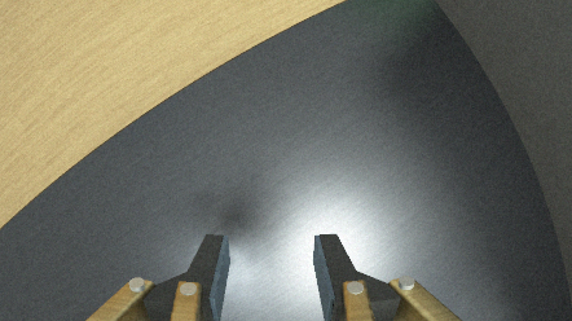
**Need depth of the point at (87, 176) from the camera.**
about 16.9 cm

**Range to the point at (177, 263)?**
about 17.1 cm

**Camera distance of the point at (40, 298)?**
about 15.6 cm

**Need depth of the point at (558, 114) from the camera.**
about 28.4 cm

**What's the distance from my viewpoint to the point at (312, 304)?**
about 17.7 cm

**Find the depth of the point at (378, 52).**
about 19.6 cm

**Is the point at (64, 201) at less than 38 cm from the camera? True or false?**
true

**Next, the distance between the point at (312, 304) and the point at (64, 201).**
about 18.2 cm

